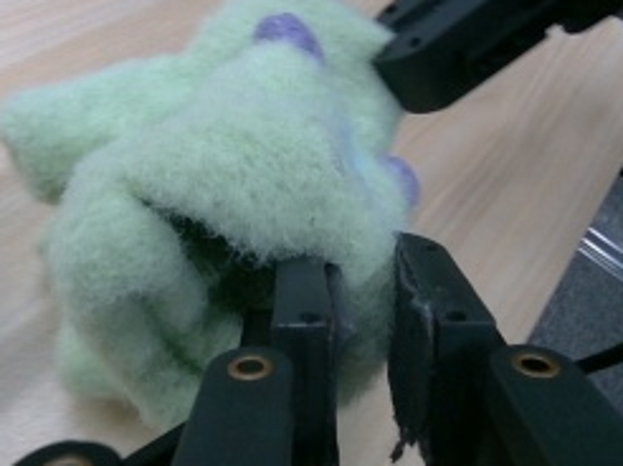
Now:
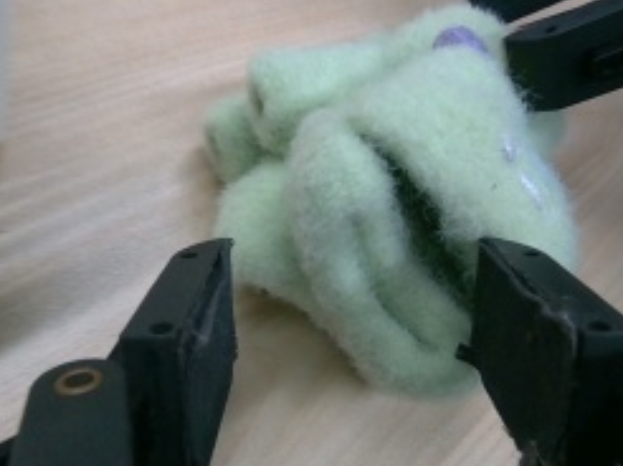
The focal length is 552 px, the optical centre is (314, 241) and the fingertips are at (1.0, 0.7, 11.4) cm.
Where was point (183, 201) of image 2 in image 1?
[41, 322]
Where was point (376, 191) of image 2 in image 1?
[157, 264]
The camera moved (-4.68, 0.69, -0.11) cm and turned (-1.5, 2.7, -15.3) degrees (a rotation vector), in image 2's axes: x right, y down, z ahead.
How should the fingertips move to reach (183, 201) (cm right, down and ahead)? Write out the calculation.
In image 1: (41, 322)
Lens distortion: small
With the camera's turn undone = (41, 322) rotated by (1.5, -2.7, 15.3) degrees = (-2, 229)
Disparity in x = -2 - 183 = -185 px
Pixels from centre = -2 - 314 = -316 px
Depth = (focal length × move right - pixels from centre × move ahead) / disparity = (552 × (-4.68) - (-316) × (-0.11)) / (-185) = (-2583.36 - 34.76) / (-185) = -2618.12 / (-185) = 14.2 cm
Right of the camera = (x - centre x) × depth / focal length = (183 - 314) × 14.2 / 552 = -3.4 cm
Down from the camera = (y - centre y) × depth / focal length = (201 - 241) × 14.2 / 552 = -1.0 cm
From the fingertips = (right, down, depth) - fingertips = (-3.4, -1.0, 14.2) - (1.0, 0.7, 11.4) = (-4.4, -1.7, 2.8) cm
Between the fingers? no
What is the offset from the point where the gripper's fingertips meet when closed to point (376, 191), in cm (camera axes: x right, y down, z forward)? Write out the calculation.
In image 1: (157, 264)
Lens distortion: small
With the camera's turn undone = (157, 264) rotated by (1.5, -2.7, 15.3) degrees = (130, 204)
Disparity in x = 130 - 376 = -246 px
Pixels from centre = 130 - 314 = -184 px
Depth = (focal length × move right - pixels from centre × move ahead) / disparity = (552 × (-4.68) - (-184) × (-0.11)) / (-246) = (-2583.36 - 20.24) / (-246) = -2603.6 / (-246) = 10.6 cm
Right of the camera = (x - centre x) × depth / focal length = (376 - 314) × 10.6 / 552 = 1.2 cm
Down from the camera = (y - centre y) × depth / focal length = (191 - 241) × 10.6 / 552 = -1.0 cm
From the fingertips = (right, down, depth) - fingertips = (1.2, -1.0, 10.6) - (1.0, 0.7, 11.4) = (0.2, -1.7, -0.8) cm
Between the fingers? no
